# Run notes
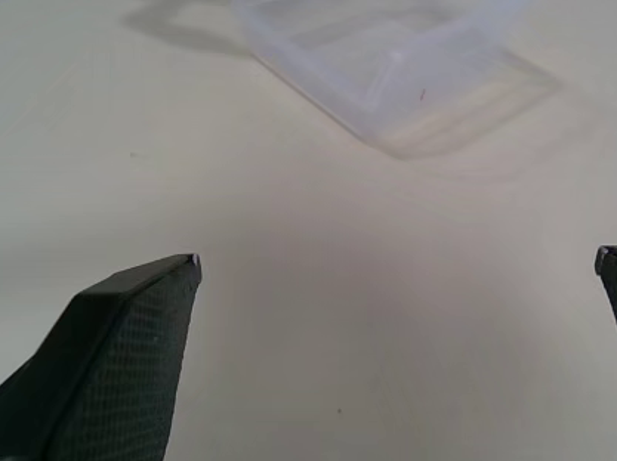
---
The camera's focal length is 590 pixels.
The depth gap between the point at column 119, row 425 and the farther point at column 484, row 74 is 0.247 m.
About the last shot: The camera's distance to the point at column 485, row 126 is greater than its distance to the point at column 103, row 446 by 0.221 m.
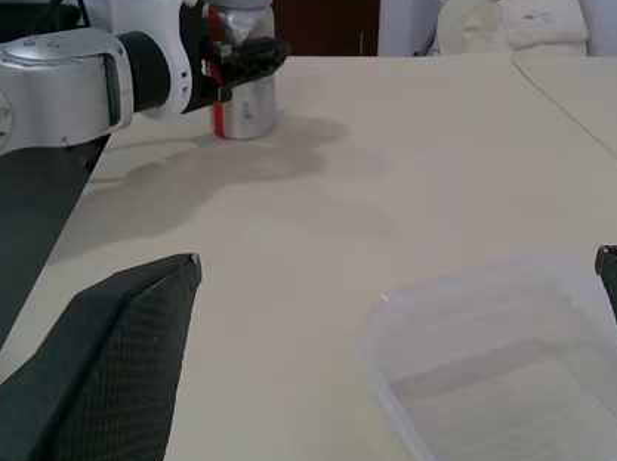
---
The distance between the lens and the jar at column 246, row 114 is 0.470 m.
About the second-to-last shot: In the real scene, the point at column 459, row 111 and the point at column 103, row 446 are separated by 0.262 m, point to point.
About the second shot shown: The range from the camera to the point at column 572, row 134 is 0.520 m.
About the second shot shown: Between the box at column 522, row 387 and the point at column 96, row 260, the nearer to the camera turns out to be the box at column 522, row 387.
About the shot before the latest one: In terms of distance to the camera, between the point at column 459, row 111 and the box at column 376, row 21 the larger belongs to the box at column 376, row 21.
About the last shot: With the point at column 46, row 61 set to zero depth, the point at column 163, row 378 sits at -0.247 m.
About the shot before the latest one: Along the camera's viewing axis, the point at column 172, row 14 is 0.336 m out.
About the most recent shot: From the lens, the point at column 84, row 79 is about 0.347 m away.
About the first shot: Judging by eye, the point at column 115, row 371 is 0.071 m from the camera.
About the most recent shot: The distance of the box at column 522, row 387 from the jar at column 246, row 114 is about 0.300 m.
